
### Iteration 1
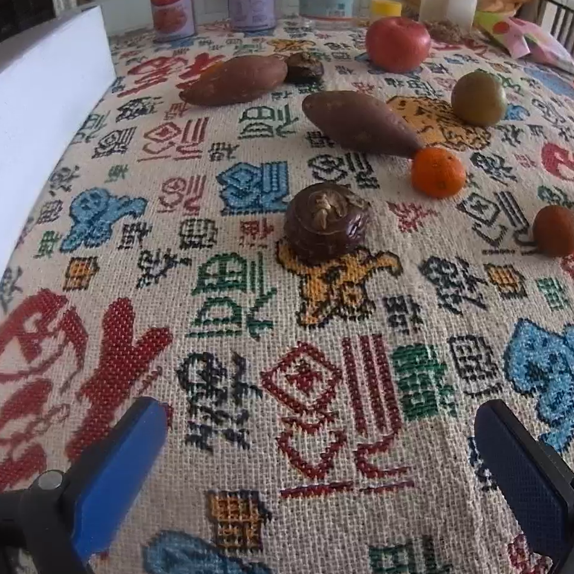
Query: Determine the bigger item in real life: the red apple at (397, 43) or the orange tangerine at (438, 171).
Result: red apple
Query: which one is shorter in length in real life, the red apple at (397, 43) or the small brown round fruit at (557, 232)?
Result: small brown round fruit
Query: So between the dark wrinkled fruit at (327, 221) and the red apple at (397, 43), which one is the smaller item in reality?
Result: dark wrinkled fruit
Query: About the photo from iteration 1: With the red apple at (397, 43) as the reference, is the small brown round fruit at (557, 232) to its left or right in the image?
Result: right

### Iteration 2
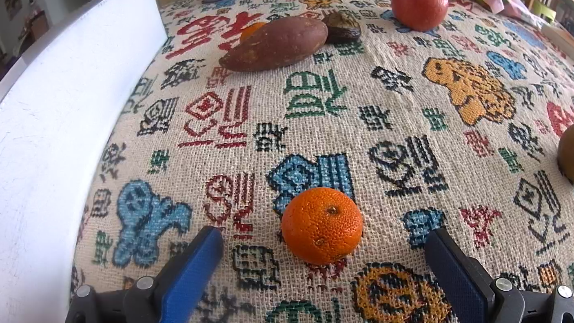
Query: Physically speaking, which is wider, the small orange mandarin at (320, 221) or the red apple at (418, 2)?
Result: red apple
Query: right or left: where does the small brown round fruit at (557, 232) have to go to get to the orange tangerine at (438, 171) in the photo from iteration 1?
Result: left
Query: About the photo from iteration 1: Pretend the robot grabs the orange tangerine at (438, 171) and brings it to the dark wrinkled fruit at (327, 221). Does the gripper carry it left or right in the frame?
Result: left
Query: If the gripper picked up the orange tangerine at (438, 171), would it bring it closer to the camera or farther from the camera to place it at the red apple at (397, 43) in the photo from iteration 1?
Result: farther
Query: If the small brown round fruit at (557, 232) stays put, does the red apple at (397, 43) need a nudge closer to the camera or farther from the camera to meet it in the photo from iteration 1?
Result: closer
